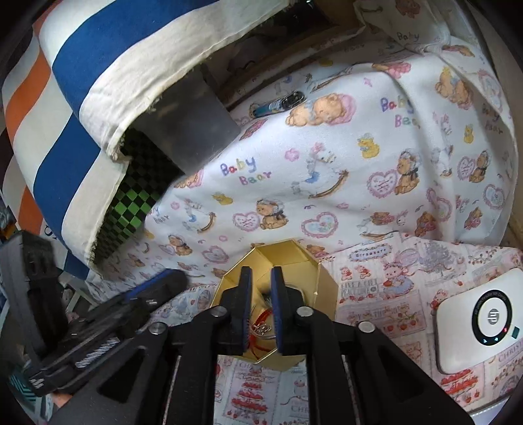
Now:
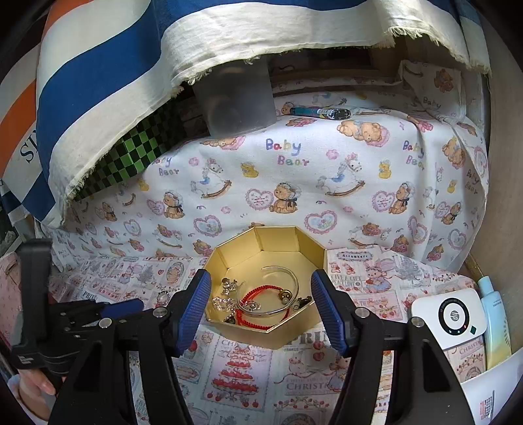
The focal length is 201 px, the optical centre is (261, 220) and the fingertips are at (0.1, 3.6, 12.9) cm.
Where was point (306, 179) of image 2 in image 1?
[279, 191]
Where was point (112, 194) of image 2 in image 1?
[131, 246]
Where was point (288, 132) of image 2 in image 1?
[238, 149]
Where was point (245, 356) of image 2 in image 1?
[257, 378]
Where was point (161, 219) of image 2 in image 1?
[177, 258]
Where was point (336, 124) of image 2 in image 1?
[284, 117]
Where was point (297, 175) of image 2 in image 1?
[267, 190]
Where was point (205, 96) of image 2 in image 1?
[160, 142]
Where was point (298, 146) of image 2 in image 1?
[252, 161]
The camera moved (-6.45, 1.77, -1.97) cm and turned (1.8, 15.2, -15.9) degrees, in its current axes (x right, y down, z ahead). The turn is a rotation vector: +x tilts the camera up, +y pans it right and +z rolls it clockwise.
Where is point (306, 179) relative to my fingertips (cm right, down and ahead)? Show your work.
Same point in image 1: (279, 191)
Lens distortion: small
Corrected for the turn = (279, 191) rotated by (-1.8, -15.2, 15.9) degrees = (232, 196)
Disparity in x = 232 − 306 = -74 px
Pixels from centre = 232 − 261 = -29 px
Depth = (focal length × move right − pixels from centre × move ahead) / disparity = (201 × (-6.45) − (-29) × (-1.97)) / (-74) = (-1296.45 − 57.13) / (-74) = -1353.58 / (-74) = 18.3 cm
Right of the camera = (x − centre x) × depth / focal length = (306 − 261) × 18.3 / 201 = 4.1 cm
Down from the camera = (y − centre y) × depth / focal length = (179 − 220) × 18.3 / 201 = -3.7 cm
From the fingertips = (right, down, depth) − fingertips = (4.1, -3.7, 18.3) − (0.1, 3.6, 12.9) = (4.0, -7.3, 5.4) cm
Between the fingers? no
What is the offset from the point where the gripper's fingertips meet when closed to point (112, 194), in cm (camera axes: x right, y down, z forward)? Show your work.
Same point in image 1: (131, 246)
Lens distortion: large, but it mostly cancels out here
Corrected for the turn = (131, 246) rotated by (-1.8, -15.2, 15.9) degrees = (33, 205)
Disparity in x = 33 − 112 = -79 px
Pixels from centre = 33 − 261 = -228 px
Depth = (focal length × move right − pixels from centre × move ahead) / disparity = (201 × (-6.45) − (-228) × (-1.97)) / (-79) = (-1296.45 − 449.16) / (-79) = -1745.61 / (-79) = 22.1 cm
Right of the camera ≈ -20.5 cm
Down from the camera ≈ -3.6 cm
From the fingertips = (right, down, depth) − fingertips = (-20.5, -3.6, 22.1) − (0.1, 3.6, 12.9) = (-20.6, -7.2, 9.2) cm
Between the fingers? no
